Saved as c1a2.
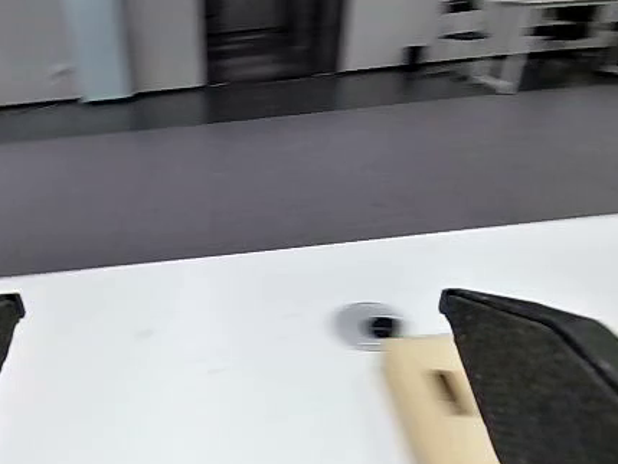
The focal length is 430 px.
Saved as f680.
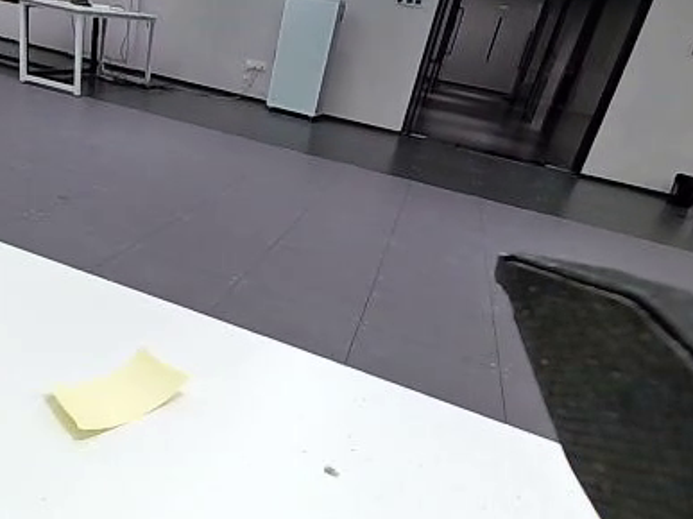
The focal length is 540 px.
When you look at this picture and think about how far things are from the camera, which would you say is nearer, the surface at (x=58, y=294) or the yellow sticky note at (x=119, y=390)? the yellow sticky note at (x=119, y=390)
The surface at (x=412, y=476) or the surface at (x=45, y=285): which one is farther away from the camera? the surface at (x=45, y=285)
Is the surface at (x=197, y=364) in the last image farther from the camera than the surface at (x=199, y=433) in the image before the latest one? yes
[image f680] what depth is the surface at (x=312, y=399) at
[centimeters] 44.2 centimeters
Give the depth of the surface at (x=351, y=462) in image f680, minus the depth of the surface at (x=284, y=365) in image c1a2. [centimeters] 5.2 centimeters
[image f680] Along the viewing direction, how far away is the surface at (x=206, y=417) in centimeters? 39.2 centimeters
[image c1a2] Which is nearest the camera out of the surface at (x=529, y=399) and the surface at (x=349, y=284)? the surface at (x=529, y=399)
